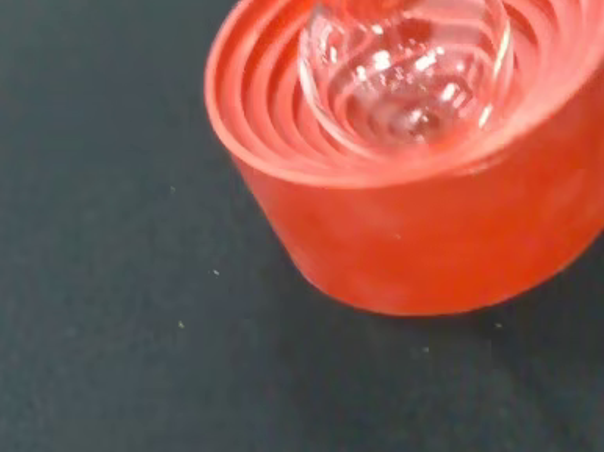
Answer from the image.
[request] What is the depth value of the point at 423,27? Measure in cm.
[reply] That's 21.1 centimeters.
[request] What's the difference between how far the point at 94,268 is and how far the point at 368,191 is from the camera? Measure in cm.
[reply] About 7.8 centimeters.
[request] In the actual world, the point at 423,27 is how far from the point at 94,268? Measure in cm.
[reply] Somewhere around 12.0 centimeters.
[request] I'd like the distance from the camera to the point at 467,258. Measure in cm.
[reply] Its depth is about 21.1 centimeters.
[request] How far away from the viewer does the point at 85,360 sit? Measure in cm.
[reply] About 25.3 centimeters.
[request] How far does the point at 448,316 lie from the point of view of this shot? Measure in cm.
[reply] Its depth is about 22.7 centimeters.
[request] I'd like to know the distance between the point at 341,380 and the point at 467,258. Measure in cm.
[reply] My estimate is 4.2 centimeters.
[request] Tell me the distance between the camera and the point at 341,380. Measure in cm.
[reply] The camera is 22.5 centimeters from the point at 341,380.
